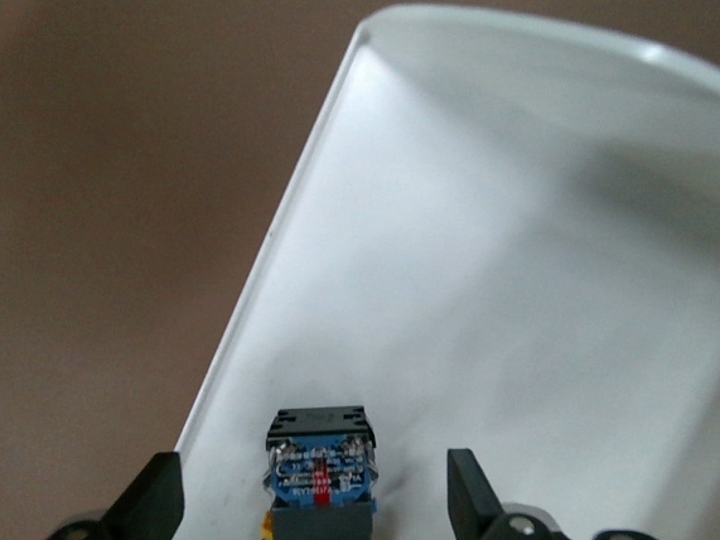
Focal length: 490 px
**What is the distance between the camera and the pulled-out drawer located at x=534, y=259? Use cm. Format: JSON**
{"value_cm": 23}

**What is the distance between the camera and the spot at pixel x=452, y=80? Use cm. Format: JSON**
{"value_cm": 18}

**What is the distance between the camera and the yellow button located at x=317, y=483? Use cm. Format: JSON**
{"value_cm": 19}

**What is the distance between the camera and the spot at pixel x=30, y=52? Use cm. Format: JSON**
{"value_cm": 37}

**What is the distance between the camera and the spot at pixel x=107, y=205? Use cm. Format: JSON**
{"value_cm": 38}

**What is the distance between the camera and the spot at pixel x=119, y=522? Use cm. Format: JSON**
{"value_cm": 11}

